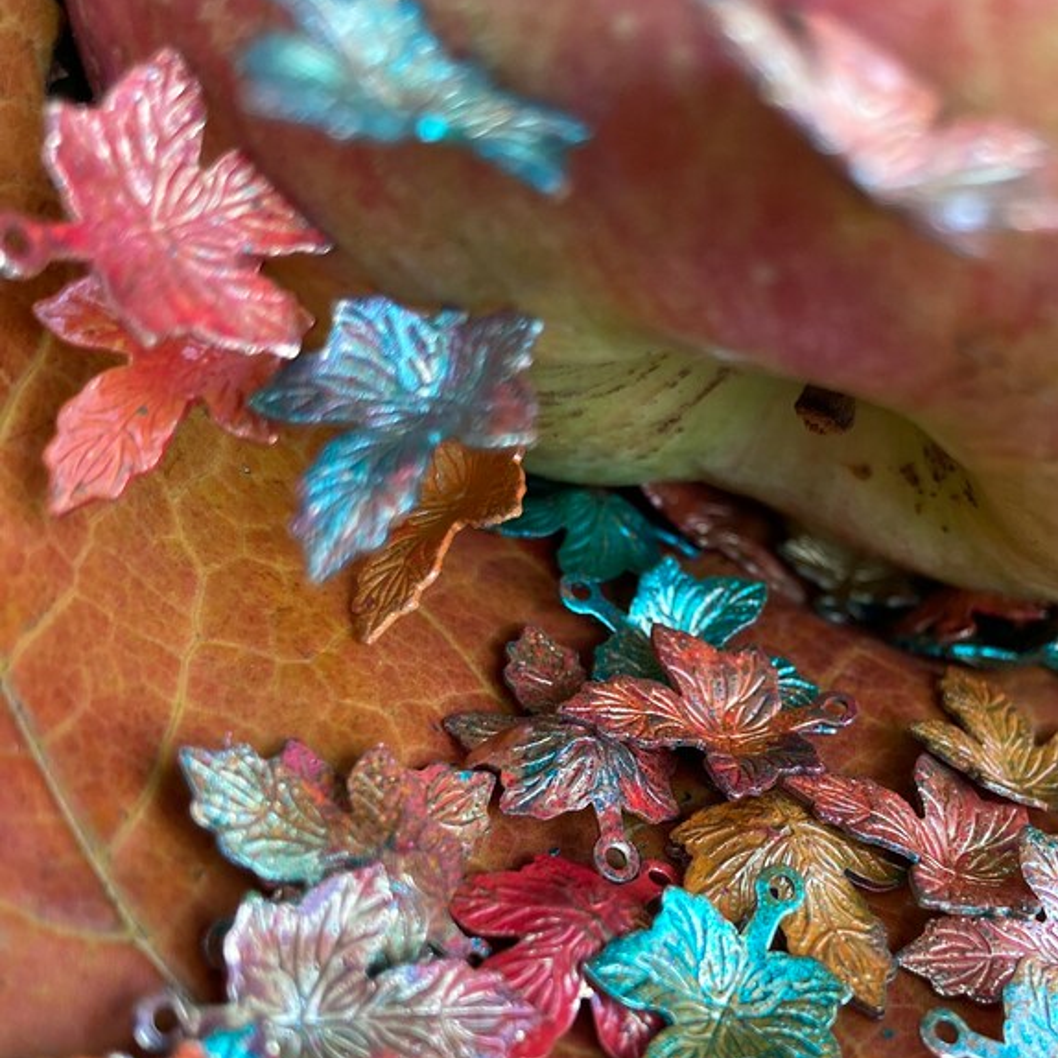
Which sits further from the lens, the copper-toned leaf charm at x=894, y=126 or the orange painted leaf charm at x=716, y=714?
the orange painted leaf charm
